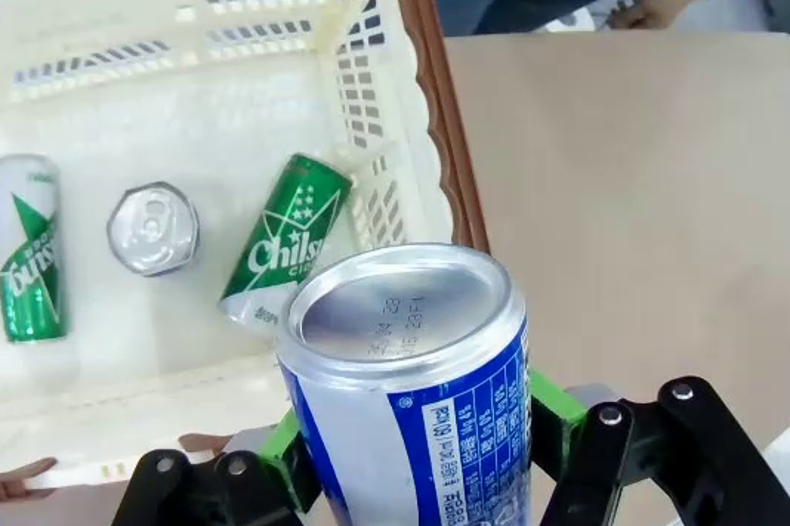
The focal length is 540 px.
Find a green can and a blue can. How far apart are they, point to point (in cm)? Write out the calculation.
Green can: pixel (286, 240), depth: about 37.1 cm
Blue can: pixel (414, 407), depth: about 8.6 cm
Gap across the image: about 7.9 cm
Depth gap = 37.1 - 8.6 = 28.5 cm
Straight-line distance = sqrt(gap across the image^2 + depth gap^2) = sqrt(7.9^2 + 28.5^2) = 29.6 cm
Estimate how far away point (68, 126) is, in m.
0.374
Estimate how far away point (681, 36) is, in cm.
58.7
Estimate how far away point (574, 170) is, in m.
0.510
